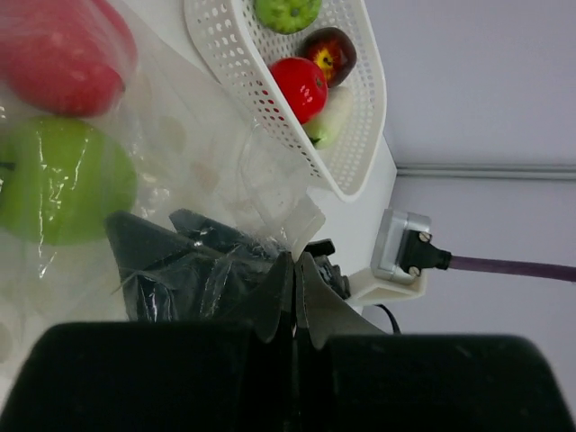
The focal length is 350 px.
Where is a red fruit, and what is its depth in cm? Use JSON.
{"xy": [301, 80], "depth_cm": 39.4}
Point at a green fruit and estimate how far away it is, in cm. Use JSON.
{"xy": [70, 177], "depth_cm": 21.3}
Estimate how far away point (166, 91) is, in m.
0.32
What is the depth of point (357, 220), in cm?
73.6
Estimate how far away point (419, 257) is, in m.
0.20
